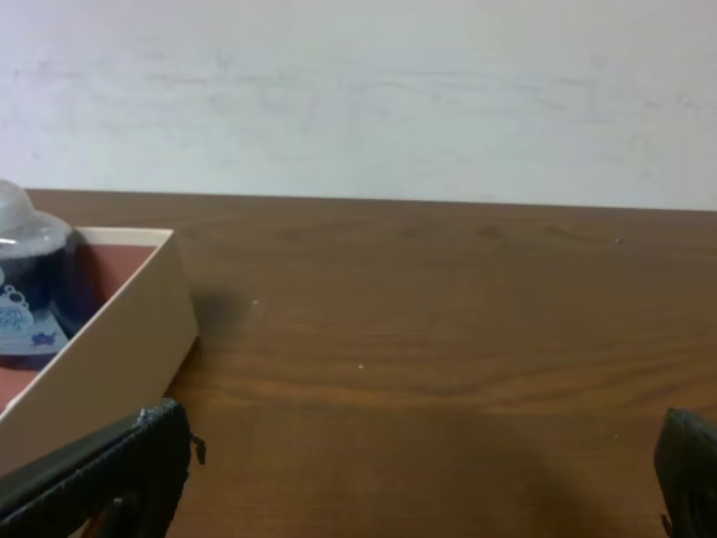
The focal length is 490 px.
What's the approach-axis offset to the box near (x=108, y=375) from the fingertips? Give it in cm. Round it.
Around 14 cm to go.
to reach the box do the jaws go right?
No.
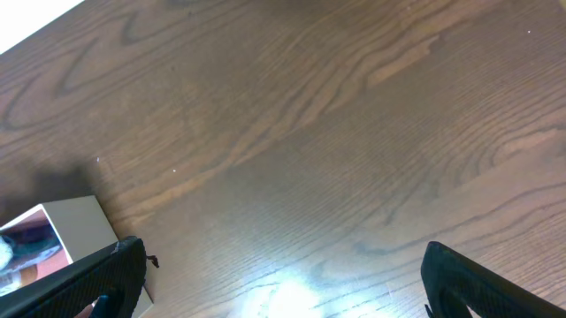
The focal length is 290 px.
What's the approach-axis offset to the box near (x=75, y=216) from the fingertips? Give it in cm. Round it.
Around 24 cm to go.
to reach the box do the jaws go right?
No.
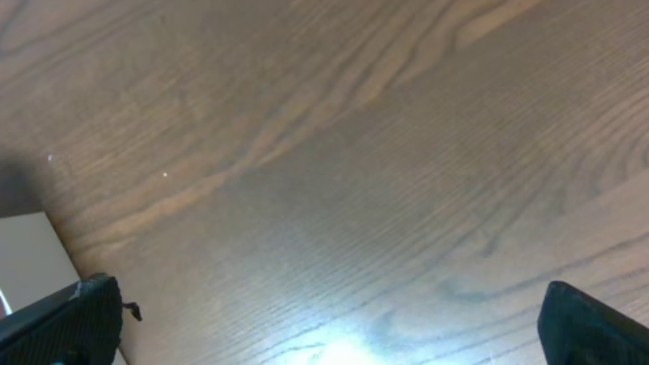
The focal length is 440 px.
What's the approach-axis offset to the box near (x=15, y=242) from the fingertips? Give it in cm. Round it.
Around 24 cm to go.
to reach the box do the jaws go right?
No.
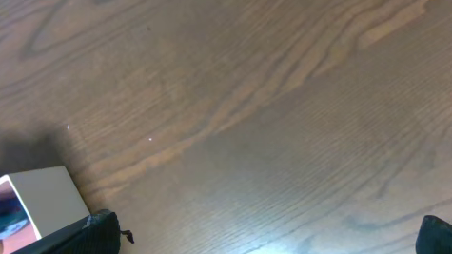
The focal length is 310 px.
What's the approach-axis offset to the box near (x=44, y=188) from the fingertips? Give it in cm. Round it.
Around 24 cm to go.
to reach the box do the jaws go right?
No.
